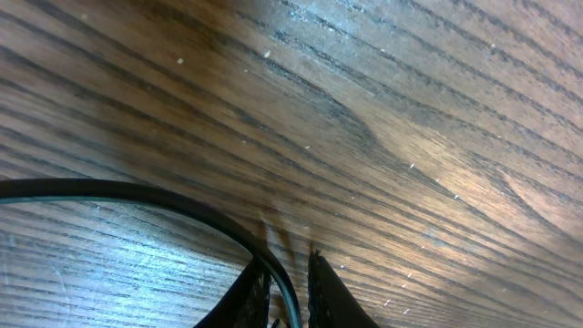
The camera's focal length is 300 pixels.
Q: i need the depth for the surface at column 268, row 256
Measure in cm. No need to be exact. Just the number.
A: 9
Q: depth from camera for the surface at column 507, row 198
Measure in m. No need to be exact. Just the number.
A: 0.11
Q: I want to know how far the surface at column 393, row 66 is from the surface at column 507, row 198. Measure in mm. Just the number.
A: 72
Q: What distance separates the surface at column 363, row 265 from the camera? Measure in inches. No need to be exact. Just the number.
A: 4
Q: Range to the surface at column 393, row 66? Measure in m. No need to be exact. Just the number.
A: 0.08
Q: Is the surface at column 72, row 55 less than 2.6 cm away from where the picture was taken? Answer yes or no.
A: No
